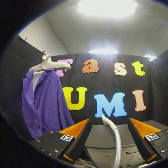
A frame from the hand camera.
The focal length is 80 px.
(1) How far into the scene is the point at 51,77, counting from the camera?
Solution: Around 39.3 cm
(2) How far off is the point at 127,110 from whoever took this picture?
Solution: Around 69.3 cm
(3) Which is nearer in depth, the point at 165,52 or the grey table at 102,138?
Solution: The grey table at 102,138
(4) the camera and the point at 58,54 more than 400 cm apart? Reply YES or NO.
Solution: NO
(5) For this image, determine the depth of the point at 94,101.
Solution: Around 83.8 cm
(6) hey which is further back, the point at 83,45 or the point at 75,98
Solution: The point at 83,45
